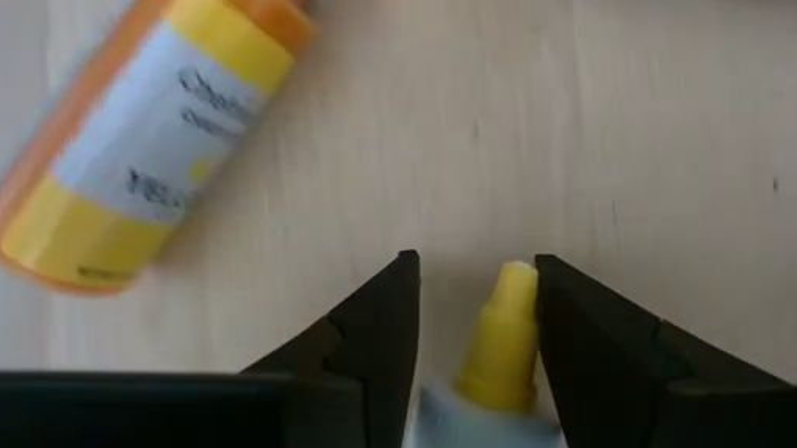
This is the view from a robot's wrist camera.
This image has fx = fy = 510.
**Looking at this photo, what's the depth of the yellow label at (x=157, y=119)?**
Approximately 9.7 centimeters

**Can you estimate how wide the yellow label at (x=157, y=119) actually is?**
Approximately 2.6 centimeters

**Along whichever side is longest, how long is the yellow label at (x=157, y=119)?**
Approximately 6.4 centimeters

